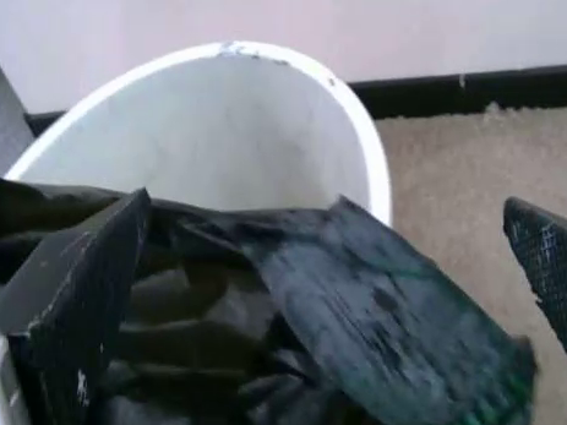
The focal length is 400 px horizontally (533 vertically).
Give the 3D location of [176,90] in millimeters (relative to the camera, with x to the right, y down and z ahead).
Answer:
(-77, -66, 280)

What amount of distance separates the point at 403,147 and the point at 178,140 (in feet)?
1.28

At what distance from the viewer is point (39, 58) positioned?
2.014 ft

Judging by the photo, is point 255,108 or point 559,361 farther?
point 559,361

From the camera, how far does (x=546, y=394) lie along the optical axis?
1.296 feet

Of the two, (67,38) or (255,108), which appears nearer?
(255,108)

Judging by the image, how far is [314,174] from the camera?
0.975 feet

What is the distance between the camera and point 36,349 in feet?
0.22

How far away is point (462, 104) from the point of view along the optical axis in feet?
1.95

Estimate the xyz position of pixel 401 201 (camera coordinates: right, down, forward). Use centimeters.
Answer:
(15.9, -1.2, 54.4)

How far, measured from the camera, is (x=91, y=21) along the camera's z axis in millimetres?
562

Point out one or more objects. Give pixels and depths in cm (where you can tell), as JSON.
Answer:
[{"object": "bin", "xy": [222, 129], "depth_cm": 30.2}, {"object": "bag", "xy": [369, 303]}]

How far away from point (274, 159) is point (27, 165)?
168mm

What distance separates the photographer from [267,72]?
0.927 ft

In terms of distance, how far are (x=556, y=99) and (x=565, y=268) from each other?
585mm

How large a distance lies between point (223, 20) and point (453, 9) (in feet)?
1.05

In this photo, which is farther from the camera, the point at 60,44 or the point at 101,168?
the point at 60,44

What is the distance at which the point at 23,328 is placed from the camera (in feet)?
0.22
